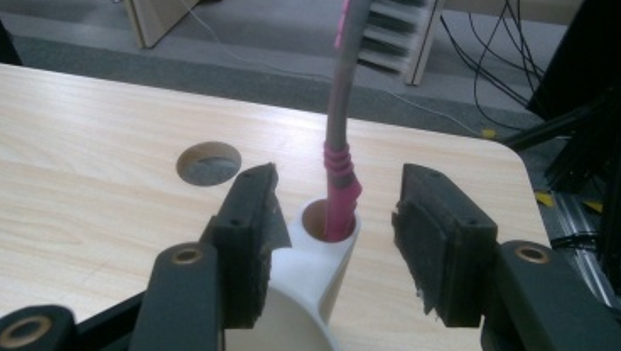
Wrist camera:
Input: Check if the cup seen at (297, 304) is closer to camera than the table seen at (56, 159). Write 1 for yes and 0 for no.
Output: 1
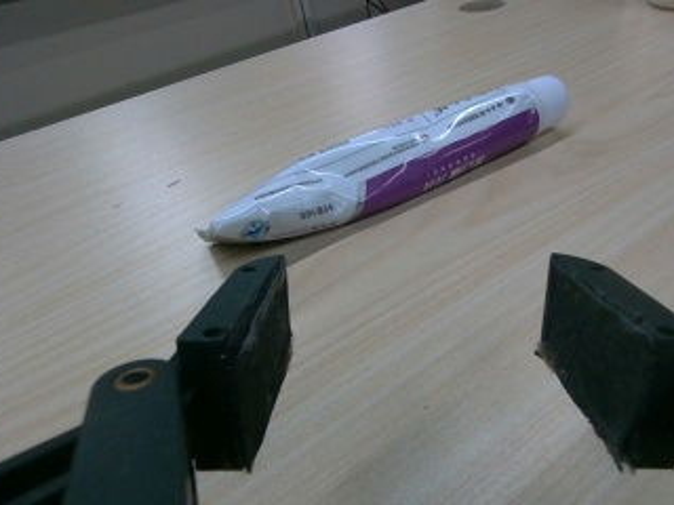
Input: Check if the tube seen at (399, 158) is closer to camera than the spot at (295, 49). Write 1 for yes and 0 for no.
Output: 1
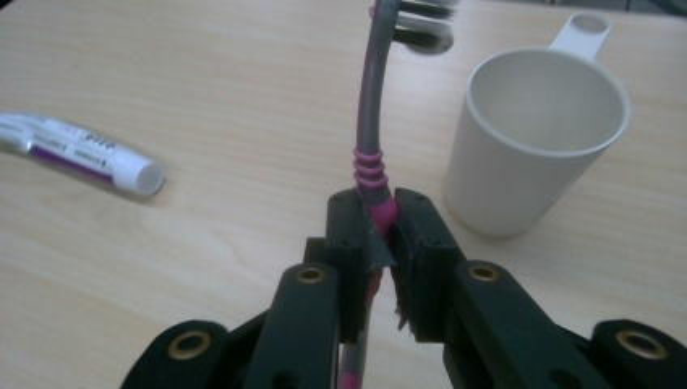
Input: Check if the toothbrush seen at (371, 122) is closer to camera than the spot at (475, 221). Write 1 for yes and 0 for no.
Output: 1
